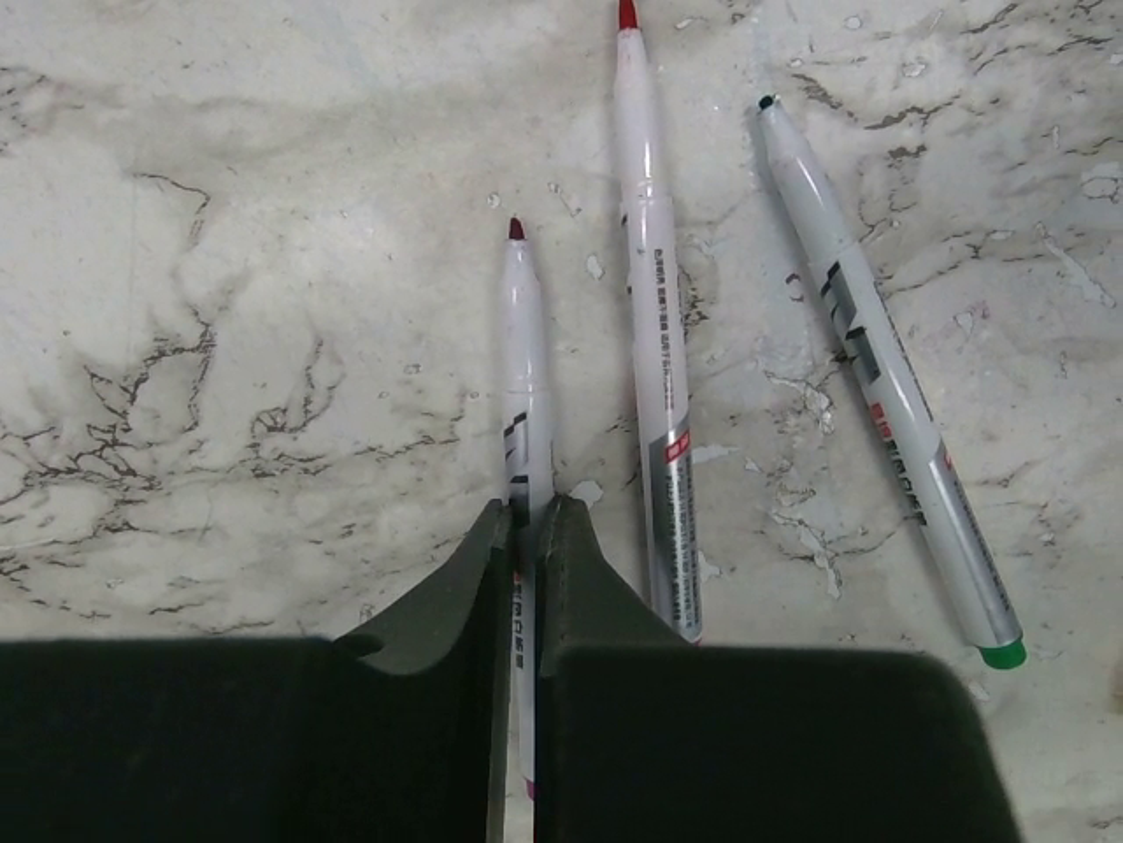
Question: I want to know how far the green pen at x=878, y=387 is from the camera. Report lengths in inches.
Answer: 5.3

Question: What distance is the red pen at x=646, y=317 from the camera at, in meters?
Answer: 0.131

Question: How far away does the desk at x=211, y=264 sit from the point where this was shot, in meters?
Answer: 0.141

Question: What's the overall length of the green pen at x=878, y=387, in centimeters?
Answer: 13.0

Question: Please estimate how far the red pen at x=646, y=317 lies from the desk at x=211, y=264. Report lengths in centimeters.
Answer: 9.0

